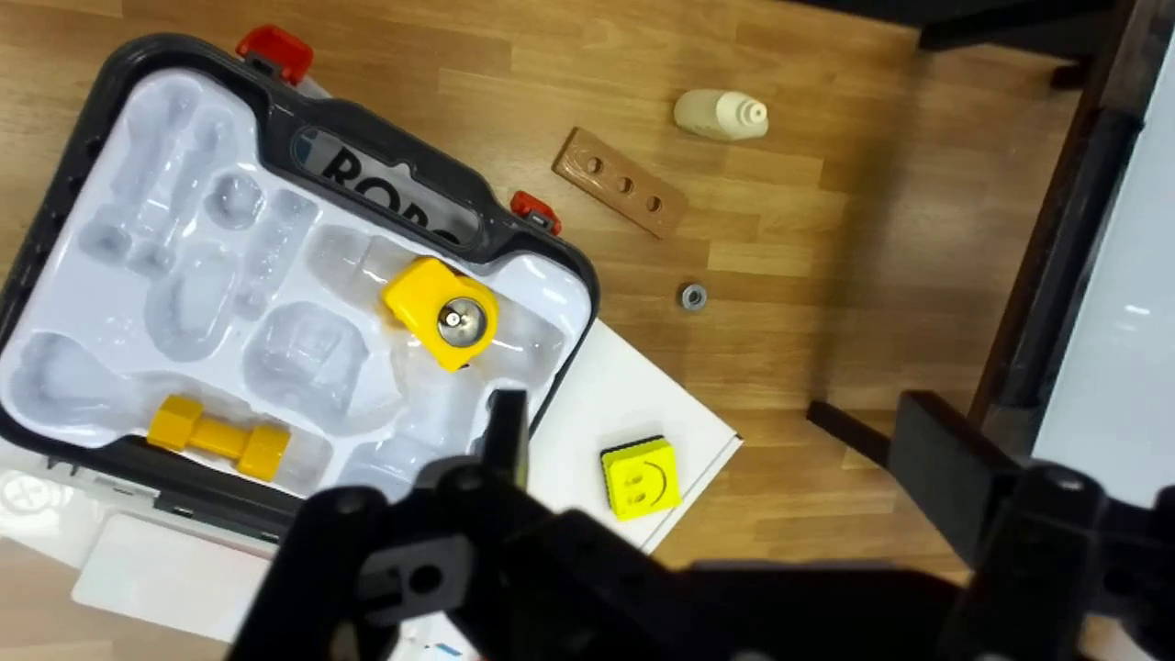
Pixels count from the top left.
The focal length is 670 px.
I'm trying to tell which is farther from the camera, the whiteboard or the white box.

whiteboard

What does the flat yellow smiley block measure across? In centimetres, please. Digits only.

5.4

What does the wooden strip measure across? In centimetres, please. Digits only.

4.2

how long is the wooden strip actually, not in the image
In centimetres, please. Digits only.

12.2

